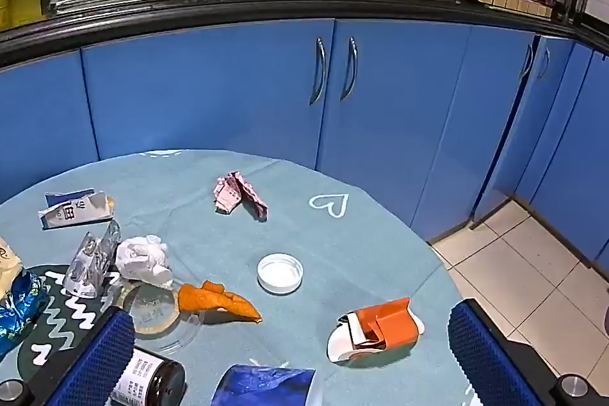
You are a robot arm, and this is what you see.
To crop the white lid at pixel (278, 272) out of this picture while leaving the blue foil wrapper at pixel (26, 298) in, which edge, right or left, should the crop come from?
A) left
B) right
B
Which of the white lid or the blue foil wrapper does not have the other one to its right, from the camera's view?
A) the blue foil wrapper
B) the white lid
B
